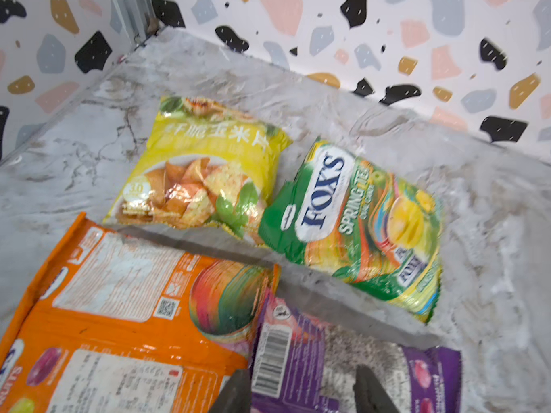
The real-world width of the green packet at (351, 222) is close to 14.3 cm.
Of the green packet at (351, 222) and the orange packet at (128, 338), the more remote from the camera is the green packet.
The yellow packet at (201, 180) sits 20.5 cm from the camera.
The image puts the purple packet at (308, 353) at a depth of 15.7 cm.
